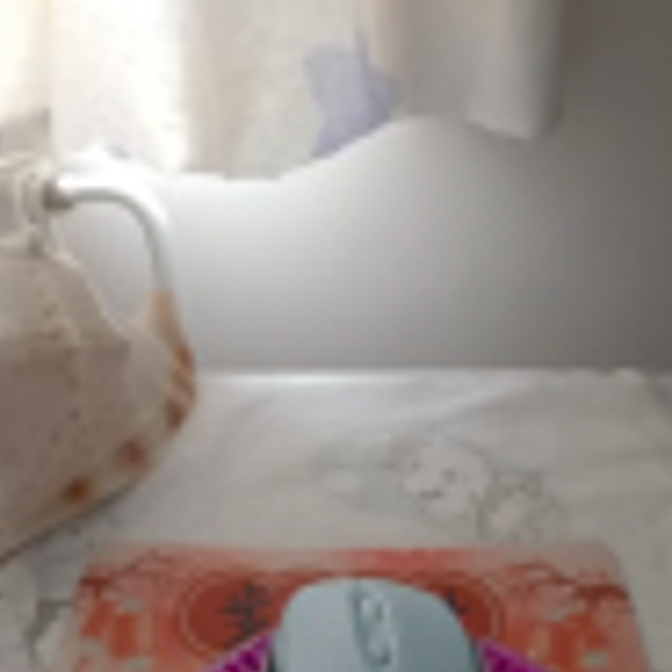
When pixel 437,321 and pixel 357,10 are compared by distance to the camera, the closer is pixel 357,10.
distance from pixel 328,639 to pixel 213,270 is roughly 573 millimeters
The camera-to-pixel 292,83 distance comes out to 424 millimeters.
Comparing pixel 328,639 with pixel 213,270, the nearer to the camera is pixel 328,639.
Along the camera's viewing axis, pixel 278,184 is 616 millimeters out.
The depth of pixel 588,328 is 651 millimeters.
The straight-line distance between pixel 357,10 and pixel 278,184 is 210 millimeters.
